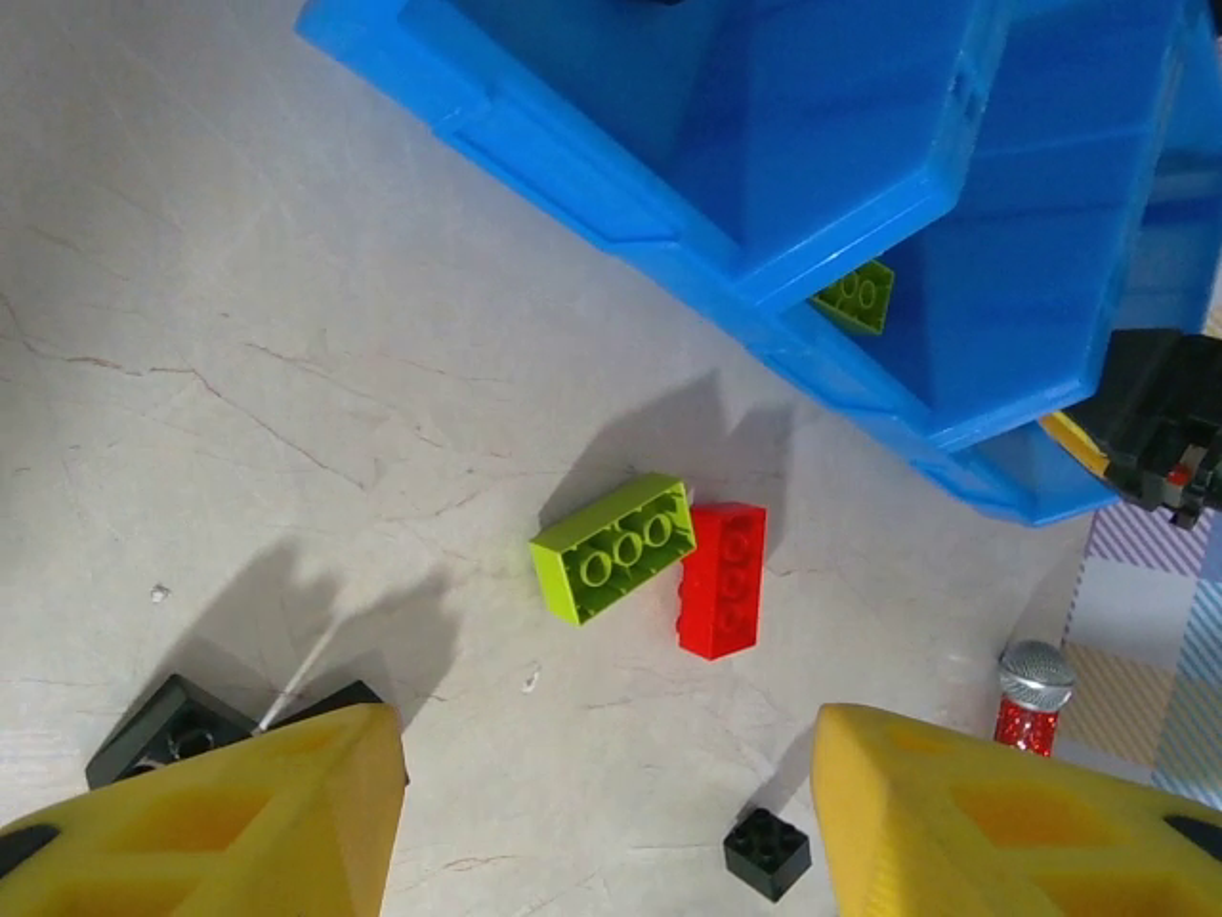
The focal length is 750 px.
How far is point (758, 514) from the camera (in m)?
0.330
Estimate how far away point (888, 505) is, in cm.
44.6
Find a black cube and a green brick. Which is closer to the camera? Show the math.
Black cube: at (764, 853), depth ≈ 37.1 cm
Green brick: at (611, 547), depth ≈ 28.0 cm
Depths: 28.0 < 37.1
Closer: green brick
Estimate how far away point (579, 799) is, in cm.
31.5
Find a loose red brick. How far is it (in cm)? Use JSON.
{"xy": [722, 579], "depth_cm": 32.1}
